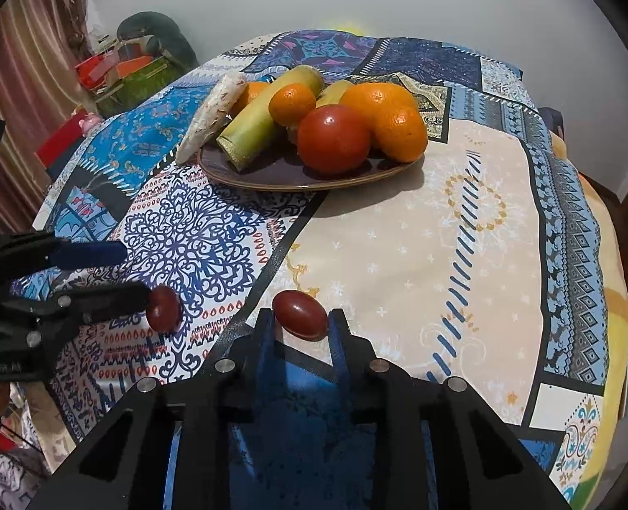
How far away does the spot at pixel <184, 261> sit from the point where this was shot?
~155 mm
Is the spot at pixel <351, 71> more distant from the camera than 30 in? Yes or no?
no
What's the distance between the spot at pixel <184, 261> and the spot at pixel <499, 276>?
~202 mm
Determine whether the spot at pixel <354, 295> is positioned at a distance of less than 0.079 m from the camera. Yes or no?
no
